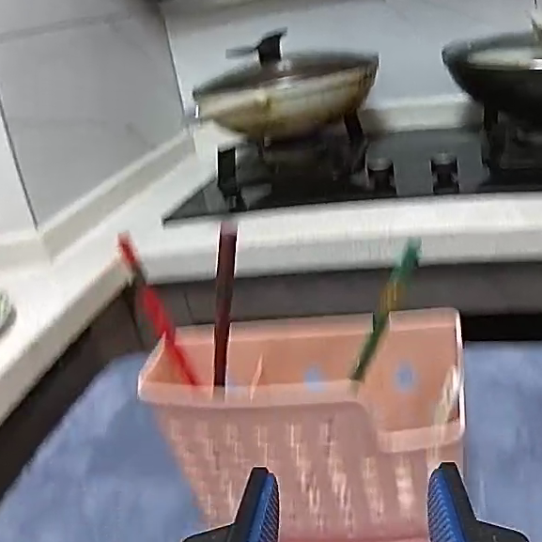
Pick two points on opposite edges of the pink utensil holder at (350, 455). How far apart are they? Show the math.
Physical size ~ 17.6 cm
Edge pixels: (173, 450), (463, 429)
Size in pixels = sqrt((463 - 173)**2 + (450 - 429)**2) = 291 px
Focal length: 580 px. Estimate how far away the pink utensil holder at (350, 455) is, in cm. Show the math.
Distance from the camera = focal length * physical size / size in pixels = 580 * 17.6 / 291 = 35.1 cm
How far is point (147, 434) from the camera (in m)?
0.523
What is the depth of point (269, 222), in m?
0.786
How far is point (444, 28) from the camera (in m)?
1.052
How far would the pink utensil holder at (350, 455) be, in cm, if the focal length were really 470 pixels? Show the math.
Distance from the camera = focal length * physical size / size in pixels = 470 * 17.6 / 291 = 28.4 cm
